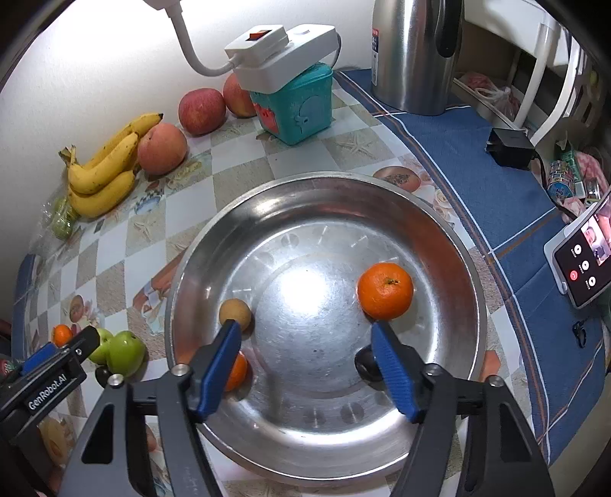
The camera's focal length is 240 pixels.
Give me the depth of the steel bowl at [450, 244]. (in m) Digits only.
0.15
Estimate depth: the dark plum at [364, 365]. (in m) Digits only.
0.14
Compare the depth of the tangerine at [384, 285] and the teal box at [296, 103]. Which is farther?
teal box
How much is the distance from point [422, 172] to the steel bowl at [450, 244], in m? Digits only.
0.10
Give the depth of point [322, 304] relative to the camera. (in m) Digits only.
0.18
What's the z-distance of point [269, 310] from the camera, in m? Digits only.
0.18
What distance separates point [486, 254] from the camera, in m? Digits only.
0.17
